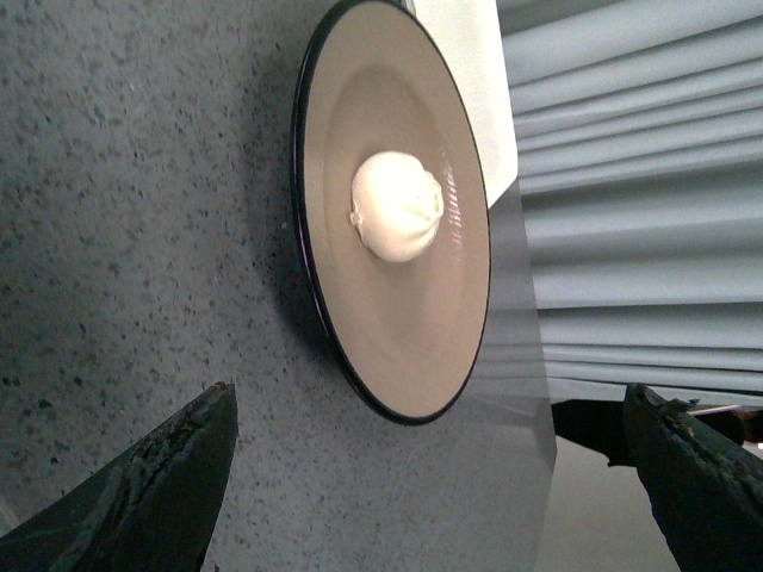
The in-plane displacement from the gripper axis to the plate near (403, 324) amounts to 0.2 in right and 3.4 in down.
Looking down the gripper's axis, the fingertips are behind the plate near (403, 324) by 6.2 in.
